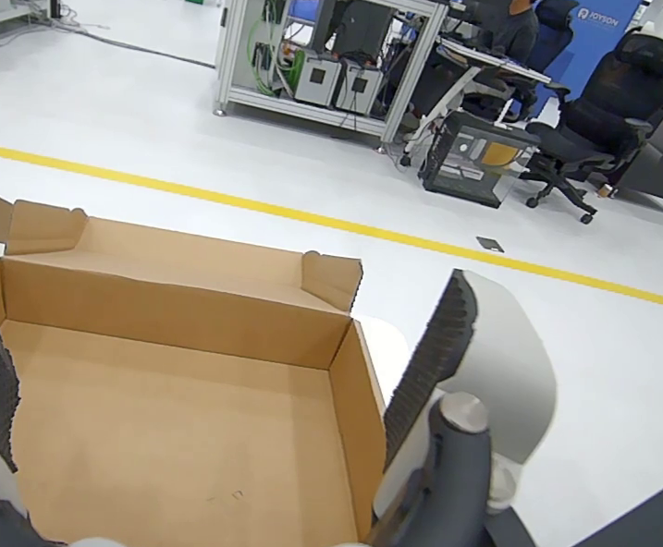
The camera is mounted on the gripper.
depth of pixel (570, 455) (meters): 1.56
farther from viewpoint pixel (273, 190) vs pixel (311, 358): pixel (273, 190)
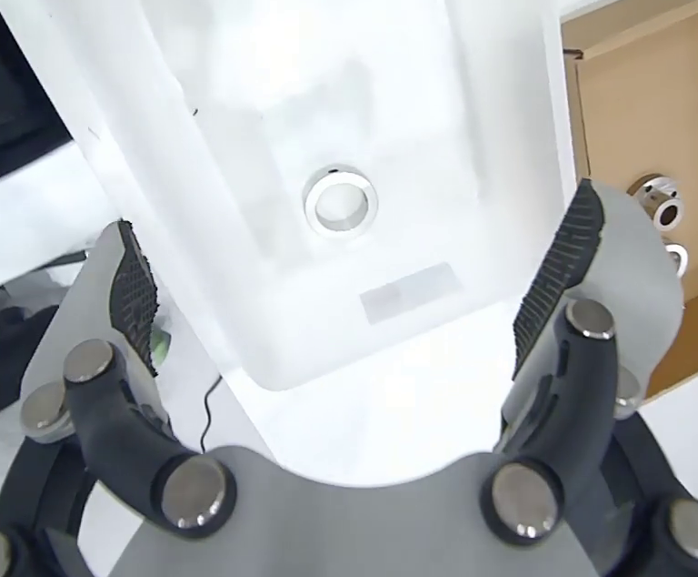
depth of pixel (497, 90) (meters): 0.28
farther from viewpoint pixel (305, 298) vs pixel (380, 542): pixel (305, 298)
